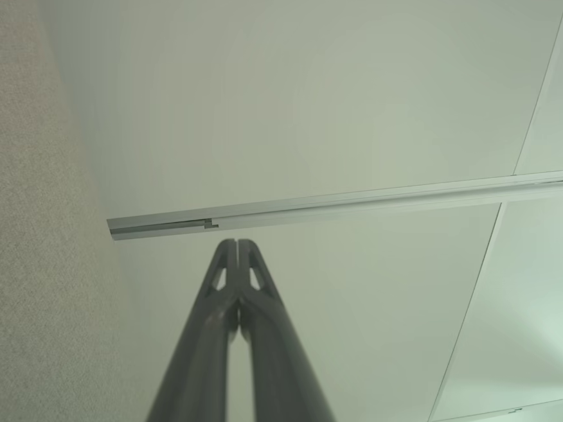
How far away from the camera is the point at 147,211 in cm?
71.6

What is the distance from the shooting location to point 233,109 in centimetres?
66.4

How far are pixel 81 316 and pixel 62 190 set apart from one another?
0.127 meters

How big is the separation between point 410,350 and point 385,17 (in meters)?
0.995

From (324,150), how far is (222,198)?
10.31 inches

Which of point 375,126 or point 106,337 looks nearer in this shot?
point 106,337

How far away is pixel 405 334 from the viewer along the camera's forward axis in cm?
105.8

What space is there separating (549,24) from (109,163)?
0.991 m

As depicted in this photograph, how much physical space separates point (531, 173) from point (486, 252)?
0.810ft

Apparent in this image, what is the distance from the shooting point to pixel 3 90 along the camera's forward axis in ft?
0.692

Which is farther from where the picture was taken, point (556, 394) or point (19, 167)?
point (556, 394)

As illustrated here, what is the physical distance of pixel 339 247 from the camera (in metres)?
0.870

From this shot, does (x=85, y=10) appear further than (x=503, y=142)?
No

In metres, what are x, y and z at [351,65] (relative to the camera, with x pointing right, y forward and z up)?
(0.144, 0.677, 0.301)

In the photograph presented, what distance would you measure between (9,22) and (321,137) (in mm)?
589

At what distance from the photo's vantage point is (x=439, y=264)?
958 mm

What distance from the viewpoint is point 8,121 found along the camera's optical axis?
0.211 metres

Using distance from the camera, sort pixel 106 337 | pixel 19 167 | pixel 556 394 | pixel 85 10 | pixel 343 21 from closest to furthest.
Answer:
pixel 19 167
pixel 106 337
pixel 85 10
pixel 343 21
pixel 556 394

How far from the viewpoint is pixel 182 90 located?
2.055ft

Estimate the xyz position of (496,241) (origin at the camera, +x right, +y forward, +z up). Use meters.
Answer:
(0.620, 0.962, -0.090)

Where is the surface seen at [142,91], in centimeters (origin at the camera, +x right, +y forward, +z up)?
(-27.7, 60.9, 24.2)

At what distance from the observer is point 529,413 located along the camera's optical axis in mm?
1375

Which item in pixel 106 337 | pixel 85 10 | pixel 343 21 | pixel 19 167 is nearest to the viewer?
pixel 19 167
